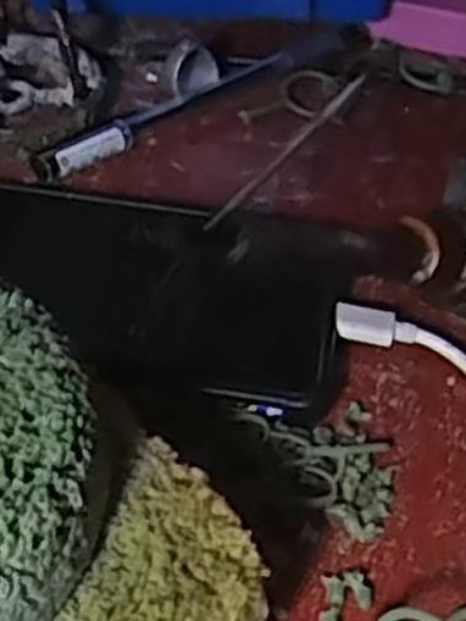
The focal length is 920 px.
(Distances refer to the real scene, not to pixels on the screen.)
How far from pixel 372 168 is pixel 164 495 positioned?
18.4 centimetres

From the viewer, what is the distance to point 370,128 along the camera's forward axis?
35.5cm

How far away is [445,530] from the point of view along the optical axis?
0.238m

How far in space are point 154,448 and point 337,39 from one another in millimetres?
234

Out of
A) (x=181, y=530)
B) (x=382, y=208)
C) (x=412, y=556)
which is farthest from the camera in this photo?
(x=382, y=208)

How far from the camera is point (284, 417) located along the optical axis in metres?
0.255

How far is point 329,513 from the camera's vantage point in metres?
0.236

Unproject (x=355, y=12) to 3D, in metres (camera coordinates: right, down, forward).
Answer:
(0.048, -0.117, 0.376)

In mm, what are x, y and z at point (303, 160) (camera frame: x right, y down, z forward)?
(25, -54, 340)

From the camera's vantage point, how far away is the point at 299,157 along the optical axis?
1.115ft

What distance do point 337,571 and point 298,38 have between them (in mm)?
226

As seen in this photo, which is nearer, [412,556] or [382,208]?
[412,556]

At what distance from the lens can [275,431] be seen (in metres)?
0.249

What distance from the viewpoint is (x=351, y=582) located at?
22.3cm

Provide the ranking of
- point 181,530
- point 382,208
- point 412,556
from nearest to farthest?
point 181,530 → point 412,556 → point 382,208

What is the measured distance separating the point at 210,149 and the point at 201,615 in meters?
0.205

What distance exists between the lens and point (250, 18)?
37.7 cm

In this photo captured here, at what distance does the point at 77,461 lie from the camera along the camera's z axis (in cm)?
17.1

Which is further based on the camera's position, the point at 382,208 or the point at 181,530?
the point at 382,208

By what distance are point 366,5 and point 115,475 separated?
0.823ft

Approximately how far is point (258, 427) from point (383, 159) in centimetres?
13.6

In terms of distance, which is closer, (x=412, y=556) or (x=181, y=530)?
(x=181, y=530)

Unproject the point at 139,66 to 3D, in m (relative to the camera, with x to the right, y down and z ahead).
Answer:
(-0.038, -0.098, 0.376)
